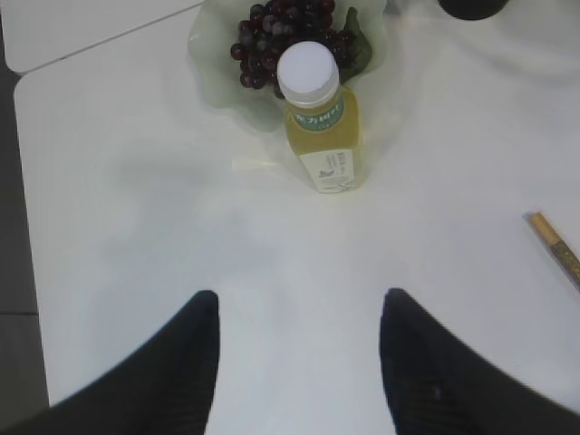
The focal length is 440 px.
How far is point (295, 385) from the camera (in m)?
0.438
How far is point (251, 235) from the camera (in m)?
0.487
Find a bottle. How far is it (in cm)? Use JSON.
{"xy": [321, 118], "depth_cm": 32.3}
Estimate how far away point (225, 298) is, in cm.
47.5
